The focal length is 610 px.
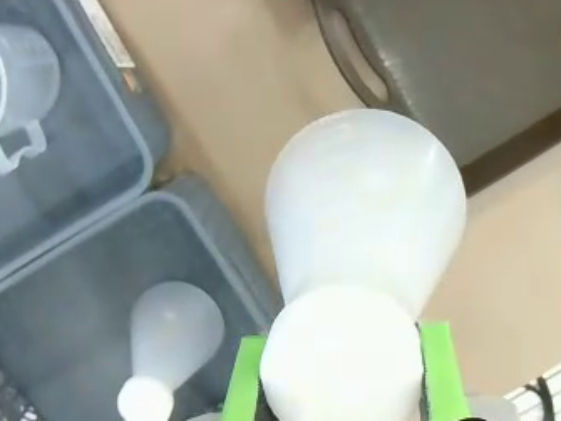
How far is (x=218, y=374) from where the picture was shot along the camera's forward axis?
555 millimetres

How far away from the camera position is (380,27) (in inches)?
18.55

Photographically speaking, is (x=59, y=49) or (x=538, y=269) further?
(x=538, y=269)

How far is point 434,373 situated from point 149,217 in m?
0.421

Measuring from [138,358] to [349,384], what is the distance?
358 mm

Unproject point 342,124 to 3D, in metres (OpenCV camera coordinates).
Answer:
(0.023, -0.032, 0.223)

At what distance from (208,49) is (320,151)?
304mm

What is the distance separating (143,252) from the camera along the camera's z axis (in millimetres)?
525

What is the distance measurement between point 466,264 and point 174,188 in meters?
0.271

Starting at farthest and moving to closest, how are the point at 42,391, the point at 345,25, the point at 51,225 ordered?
the point at 42,391 → the point at 51,225 → the point at 345,25

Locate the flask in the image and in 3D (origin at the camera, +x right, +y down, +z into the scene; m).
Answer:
(355, 225), at (0.021, 0.004, 0.168)

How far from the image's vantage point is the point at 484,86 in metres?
0.480

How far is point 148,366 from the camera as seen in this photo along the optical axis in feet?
1.437

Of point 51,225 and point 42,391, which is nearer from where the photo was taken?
point 51,225

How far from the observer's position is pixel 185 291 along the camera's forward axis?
51.9cm

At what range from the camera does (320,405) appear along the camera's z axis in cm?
12.6

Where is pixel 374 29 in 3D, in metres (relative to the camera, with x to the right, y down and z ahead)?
(0.075, -0.146, 0.472)

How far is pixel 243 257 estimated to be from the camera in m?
0.489
